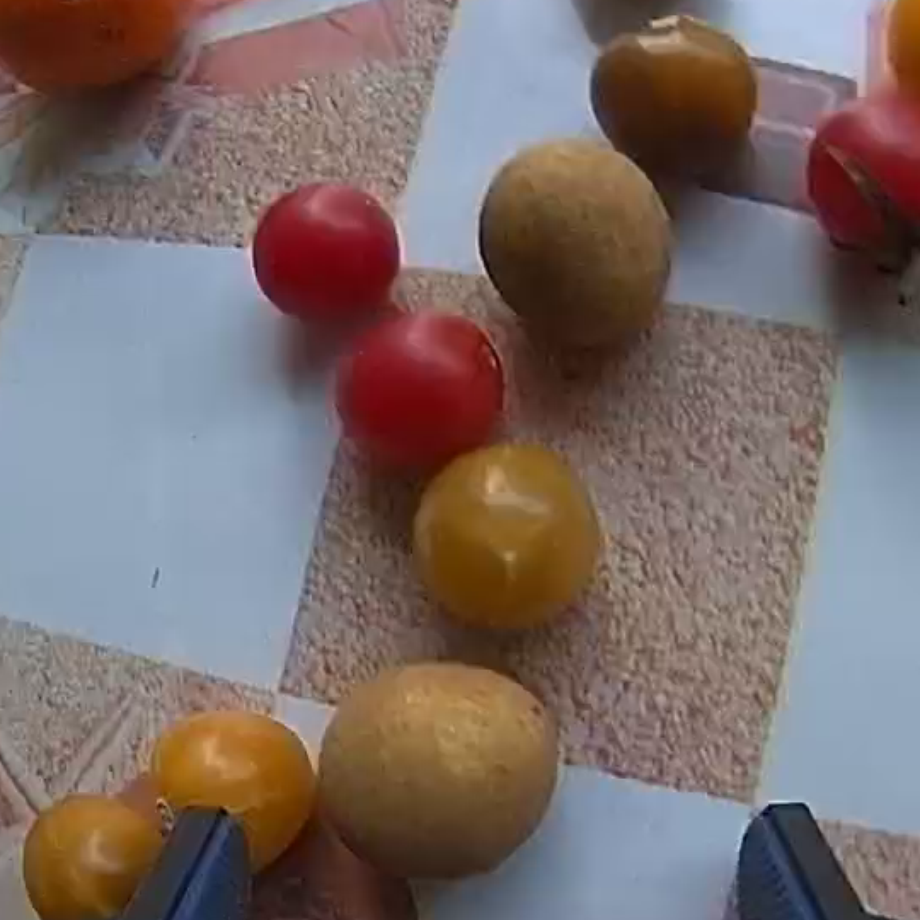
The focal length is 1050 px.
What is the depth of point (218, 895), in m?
0.102
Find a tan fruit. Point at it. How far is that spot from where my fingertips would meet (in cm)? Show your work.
Where the fingertips would meet: at (499, 855), depth ≈ 12.9 cm
Tan fruit: at (435, 767), depth ≈ 11.5 cm
Forward = object depth - fingertip depth = 11.5 - 12.9 = -1.4 cm
Right of the fingertips ≈ -0.7 cm
Down from the fingertips ≈ -1.4 cm
Total distance = sqrt(forward^2 + right^2 + down^2) = sqrt((-1.4)^2 + (-0.7)^2 + (-1.4)^2) = 2.1 cm
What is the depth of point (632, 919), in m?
0.130
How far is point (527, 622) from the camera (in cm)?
12.6
